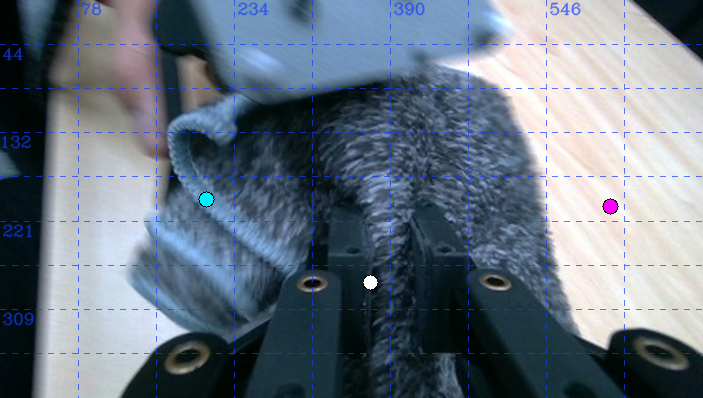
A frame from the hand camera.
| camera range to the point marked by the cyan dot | 9.0 centimeters |
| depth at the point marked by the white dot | 8.1 centimeters |
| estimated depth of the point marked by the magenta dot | 26.1 centimeters |
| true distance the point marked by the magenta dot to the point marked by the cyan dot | 28.3 centimeters |
